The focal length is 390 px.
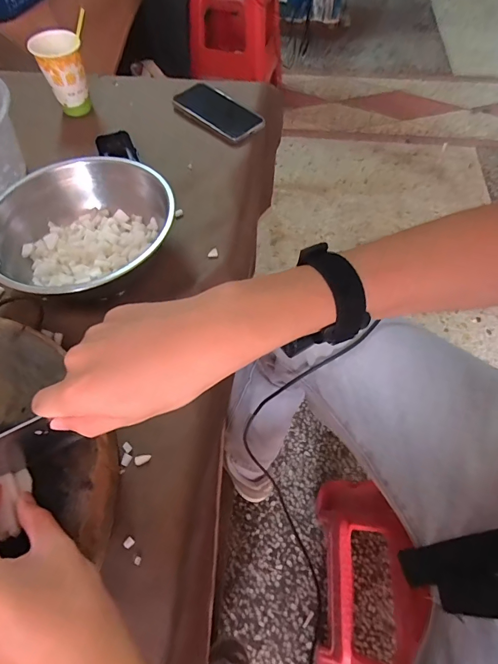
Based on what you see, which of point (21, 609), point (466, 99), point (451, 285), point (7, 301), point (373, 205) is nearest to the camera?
point (21, 609)

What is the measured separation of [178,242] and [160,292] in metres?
0.08

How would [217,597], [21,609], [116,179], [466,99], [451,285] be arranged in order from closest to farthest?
[21,609] → [451,285] → [116,179] → [217,597] → [466,99]

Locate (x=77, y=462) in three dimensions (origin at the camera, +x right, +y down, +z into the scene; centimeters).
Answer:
(-14.2, 10.8, 32.2)

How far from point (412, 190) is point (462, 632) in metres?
1.58

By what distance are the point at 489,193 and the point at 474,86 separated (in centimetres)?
76.8

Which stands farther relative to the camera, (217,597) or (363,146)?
(363,146)

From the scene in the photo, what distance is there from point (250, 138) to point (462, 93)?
192.0 cm

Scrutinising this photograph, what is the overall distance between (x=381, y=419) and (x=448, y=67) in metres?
2.45

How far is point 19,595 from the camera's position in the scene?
224mm

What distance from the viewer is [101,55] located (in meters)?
1.49

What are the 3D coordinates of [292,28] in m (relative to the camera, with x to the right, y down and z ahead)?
(0.234, -1.639, 2.097)

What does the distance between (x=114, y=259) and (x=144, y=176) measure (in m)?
0.11

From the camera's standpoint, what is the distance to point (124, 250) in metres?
0.47

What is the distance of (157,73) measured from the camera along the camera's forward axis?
5.401ft

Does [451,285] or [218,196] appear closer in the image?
[451,285]

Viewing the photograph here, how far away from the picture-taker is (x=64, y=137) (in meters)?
0.63

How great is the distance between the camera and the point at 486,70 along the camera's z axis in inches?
82.76

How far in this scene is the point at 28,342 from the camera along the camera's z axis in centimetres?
38.3

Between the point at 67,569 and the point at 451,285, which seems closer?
the point at 67,569

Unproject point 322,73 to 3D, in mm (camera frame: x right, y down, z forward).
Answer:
(381, -1348, 2025)

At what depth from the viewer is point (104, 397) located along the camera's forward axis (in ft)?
0.78

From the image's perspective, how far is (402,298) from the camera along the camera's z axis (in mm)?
260
